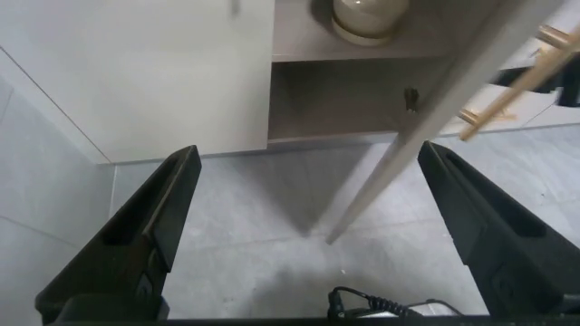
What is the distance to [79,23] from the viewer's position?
414 millimetres

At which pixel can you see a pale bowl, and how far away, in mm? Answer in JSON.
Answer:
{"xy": [368, 18], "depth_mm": 492}

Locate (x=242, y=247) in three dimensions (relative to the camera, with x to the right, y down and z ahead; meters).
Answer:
(-0.126, 0.217, 0.789)

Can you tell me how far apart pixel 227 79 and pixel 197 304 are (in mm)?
533

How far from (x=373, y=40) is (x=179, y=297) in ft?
2.34

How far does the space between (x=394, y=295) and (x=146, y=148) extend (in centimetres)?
72.9

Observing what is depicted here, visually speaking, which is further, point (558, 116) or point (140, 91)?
point (558, 116)

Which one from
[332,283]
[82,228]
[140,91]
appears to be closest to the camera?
[140,91]

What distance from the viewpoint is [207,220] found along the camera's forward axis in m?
0.81

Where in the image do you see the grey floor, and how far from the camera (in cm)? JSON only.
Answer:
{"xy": [271, 236], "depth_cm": 81.1}

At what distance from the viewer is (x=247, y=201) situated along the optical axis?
851 mm

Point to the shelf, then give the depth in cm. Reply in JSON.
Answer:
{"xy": [363, 50], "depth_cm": 54.5}

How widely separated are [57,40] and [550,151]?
143.5 cm

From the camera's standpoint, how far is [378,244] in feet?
2.74

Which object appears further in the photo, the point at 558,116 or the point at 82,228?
the point at 558,116

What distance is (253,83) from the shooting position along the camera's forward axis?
57.8 cm

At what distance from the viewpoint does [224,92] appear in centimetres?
58.5

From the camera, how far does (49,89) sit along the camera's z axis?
0.51 meters

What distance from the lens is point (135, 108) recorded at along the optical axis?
1.909ft

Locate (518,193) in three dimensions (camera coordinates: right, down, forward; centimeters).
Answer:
(75.8, 8.9, 97.2)
